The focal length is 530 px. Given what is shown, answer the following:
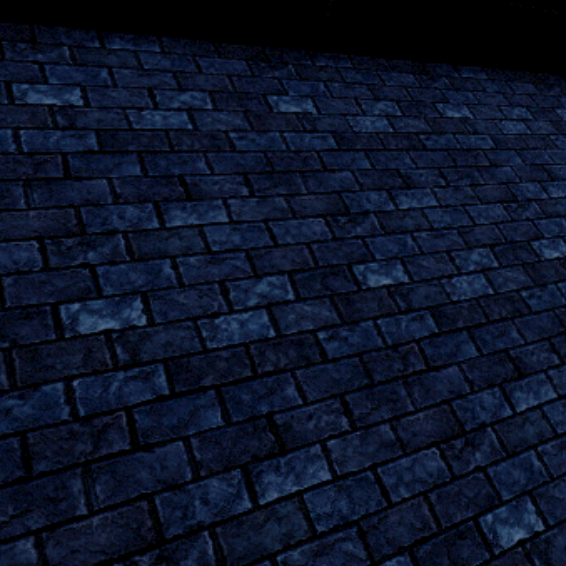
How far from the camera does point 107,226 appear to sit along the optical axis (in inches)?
111

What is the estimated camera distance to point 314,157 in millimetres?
3585

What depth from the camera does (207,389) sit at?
7.92 ft

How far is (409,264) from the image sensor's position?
10.5ft

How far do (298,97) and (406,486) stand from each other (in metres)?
2.79

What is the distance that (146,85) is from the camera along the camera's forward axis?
356 cm

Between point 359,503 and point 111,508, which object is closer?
point 111,508

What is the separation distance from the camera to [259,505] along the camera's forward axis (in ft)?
7.06

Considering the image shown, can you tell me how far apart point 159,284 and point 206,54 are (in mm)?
2027

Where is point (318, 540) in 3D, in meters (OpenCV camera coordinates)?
(0.15, 1.05, 2.12)

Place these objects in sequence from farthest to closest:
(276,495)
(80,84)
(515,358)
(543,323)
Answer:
(80,84) > (543,323) > (515,358) > (276,495)

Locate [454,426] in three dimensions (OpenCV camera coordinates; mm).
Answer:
(878, 734, 2590)

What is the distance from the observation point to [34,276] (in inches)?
101

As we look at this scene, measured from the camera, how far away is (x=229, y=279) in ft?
9.22

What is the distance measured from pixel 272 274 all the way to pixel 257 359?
0.54 metres

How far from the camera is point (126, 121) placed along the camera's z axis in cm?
332

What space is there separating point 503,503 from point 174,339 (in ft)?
5.72

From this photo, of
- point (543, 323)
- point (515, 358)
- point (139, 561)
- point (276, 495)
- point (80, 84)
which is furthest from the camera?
point (80, 84)

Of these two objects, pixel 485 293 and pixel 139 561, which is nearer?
pixel 139 561

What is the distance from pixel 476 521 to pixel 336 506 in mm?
688

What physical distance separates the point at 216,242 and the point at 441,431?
1.53 m

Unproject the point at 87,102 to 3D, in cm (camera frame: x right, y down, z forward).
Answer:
(-109, -102, 333)
